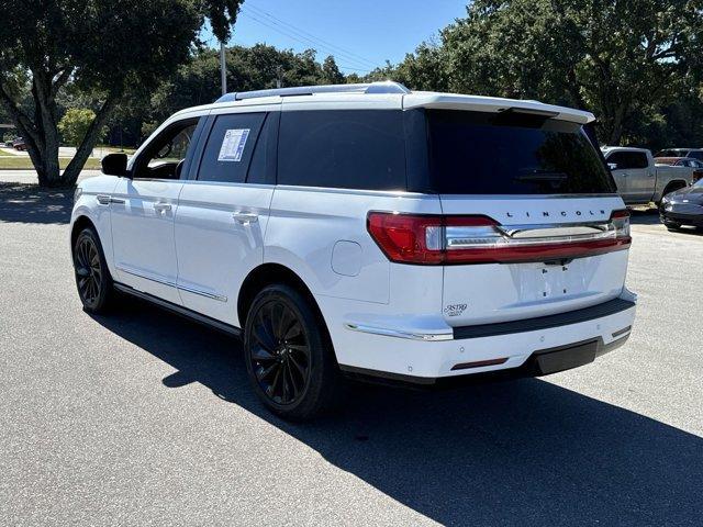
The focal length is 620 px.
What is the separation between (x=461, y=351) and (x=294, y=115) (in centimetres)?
193

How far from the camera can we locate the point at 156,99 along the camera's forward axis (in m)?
68.8

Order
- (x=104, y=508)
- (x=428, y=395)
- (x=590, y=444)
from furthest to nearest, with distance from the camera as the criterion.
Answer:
(x=428, y=395)
(x=590, y=444)
(x=104, y=508)

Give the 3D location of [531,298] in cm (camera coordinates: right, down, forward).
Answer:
(98, 19, 339)

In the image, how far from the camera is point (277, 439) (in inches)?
146

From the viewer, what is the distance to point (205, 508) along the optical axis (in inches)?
117

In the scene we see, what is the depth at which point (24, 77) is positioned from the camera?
2572 centimetres

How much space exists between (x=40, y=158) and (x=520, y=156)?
24.2 meters

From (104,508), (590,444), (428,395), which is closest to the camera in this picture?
(104,508)

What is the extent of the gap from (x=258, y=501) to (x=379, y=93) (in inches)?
89.6

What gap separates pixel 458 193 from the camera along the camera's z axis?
3.21m

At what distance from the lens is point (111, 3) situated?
64.3ft

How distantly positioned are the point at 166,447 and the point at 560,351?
2.31m

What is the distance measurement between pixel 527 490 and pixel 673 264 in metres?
8.81

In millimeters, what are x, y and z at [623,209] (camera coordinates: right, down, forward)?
(1754, -351, 3994)

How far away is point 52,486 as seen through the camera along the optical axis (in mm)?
3127

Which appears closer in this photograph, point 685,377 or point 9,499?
point 9,499

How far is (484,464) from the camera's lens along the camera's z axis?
3.46m

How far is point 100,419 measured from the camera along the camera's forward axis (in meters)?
3.88

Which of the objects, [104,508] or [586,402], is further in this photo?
[586,402]

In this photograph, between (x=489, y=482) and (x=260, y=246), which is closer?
(x=489, y=482)

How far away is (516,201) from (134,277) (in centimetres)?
350

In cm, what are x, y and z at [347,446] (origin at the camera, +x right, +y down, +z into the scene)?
(-2, 108, 366)
